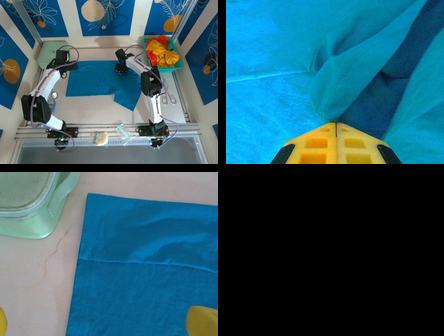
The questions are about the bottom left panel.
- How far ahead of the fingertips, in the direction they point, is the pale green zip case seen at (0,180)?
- Still 177 mm.
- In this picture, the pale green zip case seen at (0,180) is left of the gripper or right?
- Looks like left.
